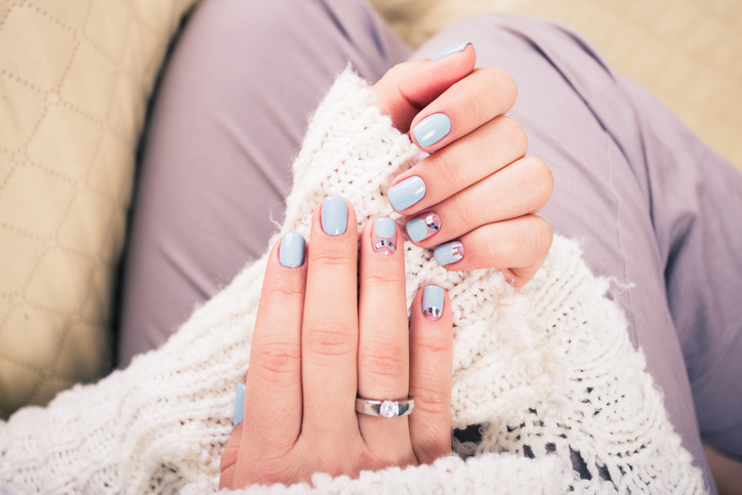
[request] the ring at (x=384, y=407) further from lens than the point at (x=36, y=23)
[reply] no
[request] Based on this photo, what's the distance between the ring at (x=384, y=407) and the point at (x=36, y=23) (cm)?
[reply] 19.9
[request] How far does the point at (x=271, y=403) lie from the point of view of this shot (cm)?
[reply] 16.1
